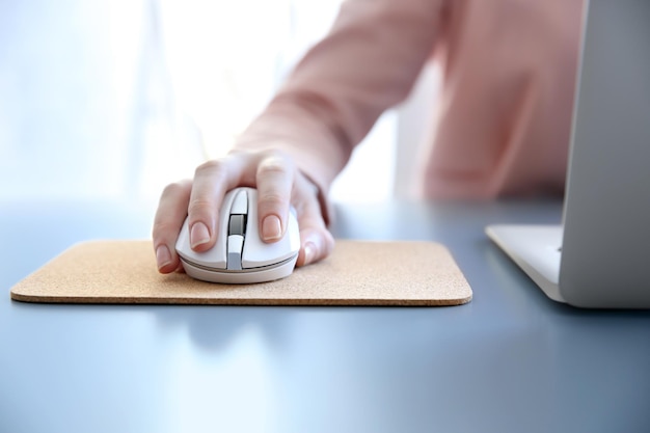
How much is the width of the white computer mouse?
Around 6.2 centimetres across.
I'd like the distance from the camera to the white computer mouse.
54.2 centimetres or so.
